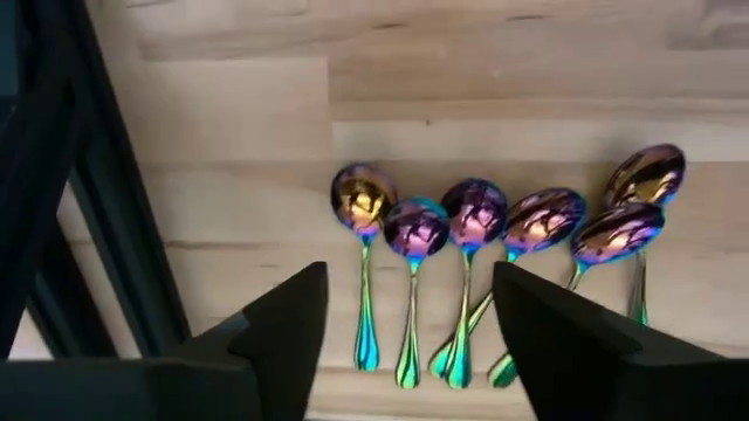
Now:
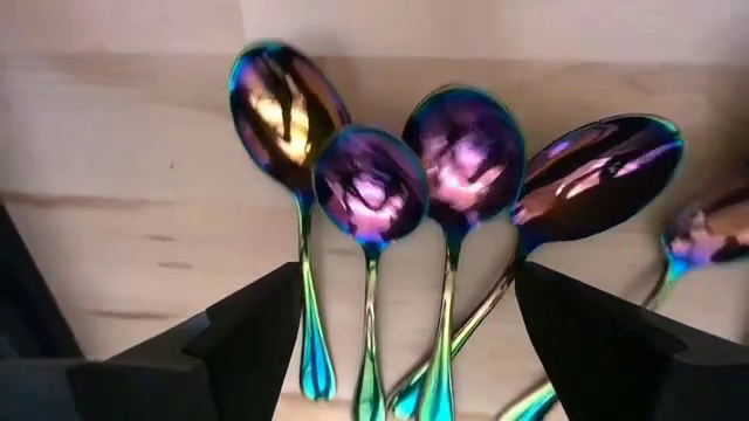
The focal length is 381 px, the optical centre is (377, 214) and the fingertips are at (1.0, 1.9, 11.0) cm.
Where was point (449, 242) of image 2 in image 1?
[467, 256]
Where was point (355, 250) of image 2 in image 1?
[400, 266]
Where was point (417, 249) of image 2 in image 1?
[444, 261]
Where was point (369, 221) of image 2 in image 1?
[416, 247]
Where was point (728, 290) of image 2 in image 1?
[611, 279]
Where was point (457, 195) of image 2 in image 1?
[475, 232]
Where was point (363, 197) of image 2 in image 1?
[420, 234]
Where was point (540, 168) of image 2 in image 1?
[514, 214]
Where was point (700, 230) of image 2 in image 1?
[584, 247]
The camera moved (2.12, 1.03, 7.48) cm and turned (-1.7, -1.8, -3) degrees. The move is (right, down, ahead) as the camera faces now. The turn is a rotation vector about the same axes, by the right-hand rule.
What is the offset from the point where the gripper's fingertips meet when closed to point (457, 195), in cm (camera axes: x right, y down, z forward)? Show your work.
Same point in image 1: (475, 232)
Lens distortion: small
With the camera's turn undone = (475, 232) rotated by (1.7, 1.8, 3) degrees = (487, 226)
Shift in y = 226 - 195 = 31 px
Pixels from centre = 226 - 214 = 12 px
Depth = (focal length * move down - pixels from centre * move ahead) / shift = (381 * 1.03 - 12 * 7.48) / 31 = (392.43 - 89.76) / 31 = 302.67 / 31 = 9.8 cm
Right of the camera = (x - centre x) * depth / focal length = (457 - 377) * 9.8 / 381 = 2.1 cm
Down from the camera = (y - centre y) * depth / focal length = (195 - 214) * 9.8 / 381 = -0.5 cm
Offset = (right, down, depth) - fingertips = (2.1, -0.5, 9.8) - (1.0, 1.9, 11.0) = (1.1, -2.4, -1.2) cm
Would the fingertips close on that exact spot? no
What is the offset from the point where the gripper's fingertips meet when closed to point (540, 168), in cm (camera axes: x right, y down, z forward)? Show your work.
Same point in image 1: (514, 214)
Lens distortion: small
With the camera's turn undone = (514, 214) rotated by (1.7, 1.8, 3) degrees = (528, 210)
Shift in y = 210 - 168 = 42 px
Pixels from centre = 210 - 214 = -4 px
Depth = (focal length * move down - pixels from centre * move ahead) / shift = (381 * 1.03 - (-4) * 7.48) / 42 = (392.43 - (-29.92)) / 42 = 422.35 / 42 = 10.1 cm
Right of the camera = (x - centre x) * depth / focal length = (540 - 377) * 10.1 / 381 = 4.3 cm
Down from the camera = (y - centre y) * depth / focal length = (168 - 214) * 10.1 / 381 = -1.2 cm
Offset = (right, down, depth) - fingertips = (4.3, -1.2, 10.1) - (1.0, 1.9, 11.0) = (3.3, -3.1, -0.9) cm
Would the fingertips close on that exact spot? no
